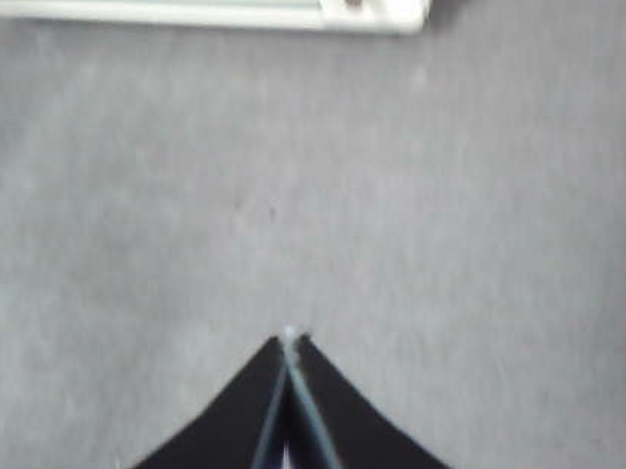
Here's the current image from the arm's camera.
how far point column 221, row 366 from point column 281, row 39
Report lengths in cm. Reply in plain English.
About 23.9 centimetres apart.
Which is closer to where the photo was taken from, point column 422, row 21 or point column 35, row 114? Reply in plain English.
Point column 422, row 21.
What's the straight distance from point column 35, row 114 over to point column 214, row 169? Report lengths in cm. Reply in plain English.
I get 17.0 centimetres.
what is distance of point column 217, row 380 to the camera
Report lengths in cm. Reply in plain English.
Estimated at 38.5 centimetres.
Which one is more distant from the lens: point column 281, row 39 or point column 221, row 366? Reply in plain English.
Point column 281, row 39.
Depth estimate for point column 214, row 169, please. Report lengths in cm. Reply in plain English.
Estimated at 44.9 centimetres.
